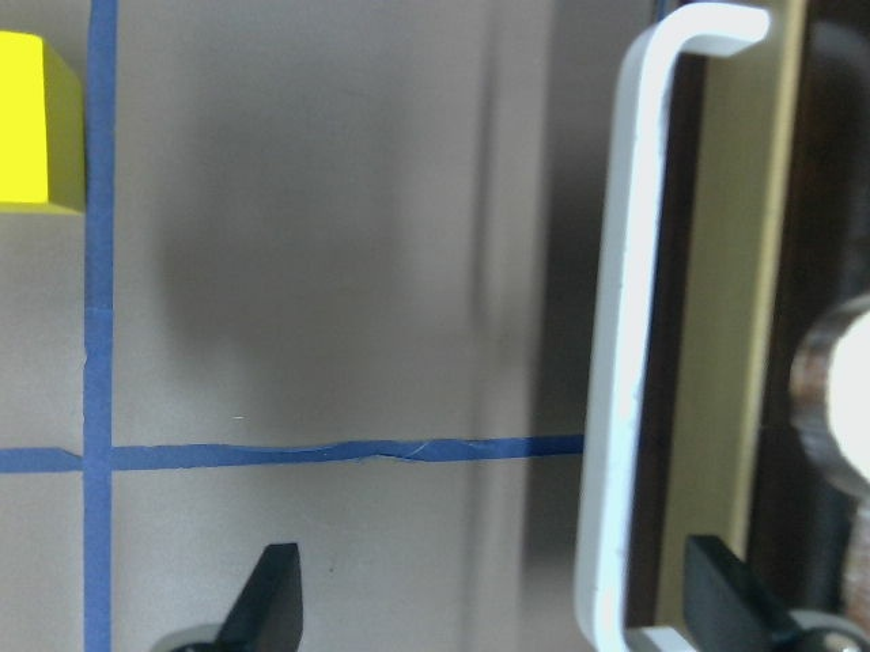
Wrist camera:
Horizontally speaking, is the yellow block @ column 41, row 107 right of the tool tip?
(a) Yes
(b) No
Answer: (b)
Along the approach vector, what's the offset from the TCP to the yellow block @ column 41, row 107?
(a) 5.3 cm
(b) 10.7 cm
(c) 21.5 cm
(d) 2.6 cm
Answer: (a)
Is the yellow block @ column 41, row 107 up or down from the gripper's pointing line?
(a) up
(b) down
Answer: (a)
